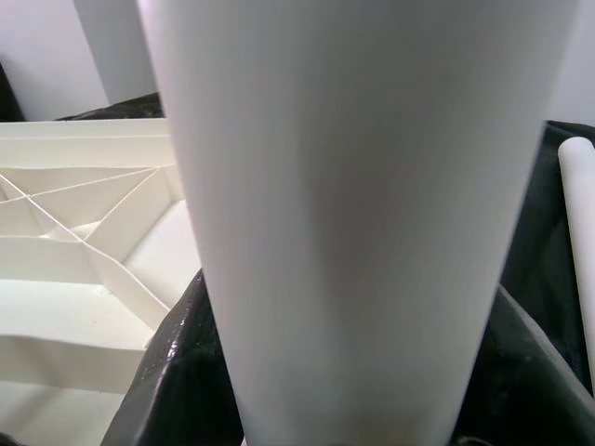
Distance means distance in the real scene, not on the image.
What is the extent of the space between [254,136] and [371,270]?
2.7 cm

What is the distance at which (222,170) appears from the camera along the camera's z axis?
0.06 meters

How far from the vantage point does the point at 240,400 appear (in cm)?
6.2

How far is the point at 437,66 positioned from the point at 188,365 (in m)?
0.06

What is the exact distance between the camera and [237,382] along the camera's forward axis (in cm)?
6.1

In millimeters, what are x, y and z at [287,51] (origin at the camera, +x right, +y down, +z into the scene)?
(-1, -20, 46)

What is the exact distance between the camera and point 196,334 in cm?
6.1

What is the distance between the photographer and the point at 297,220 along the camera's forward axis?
0.183 ft

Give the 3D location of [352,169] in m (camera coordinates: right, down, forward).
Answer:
(0.008, -0.007, 0.052)

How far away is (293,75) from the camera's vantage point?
0.155ft

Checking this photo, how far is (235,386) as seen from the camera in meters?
0.06

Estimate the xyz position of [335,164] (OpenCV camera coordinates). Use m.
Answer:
(0.005, -0.007, 0.052)

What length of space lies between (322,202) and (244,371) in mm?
30

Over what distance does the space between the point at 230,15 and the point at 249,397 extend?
0.181 ft

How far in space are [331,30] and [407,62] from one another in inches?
0.40

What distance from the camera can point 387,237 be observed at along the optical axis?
0.183 ft

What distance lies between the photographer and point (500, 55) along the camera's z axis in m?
0.05
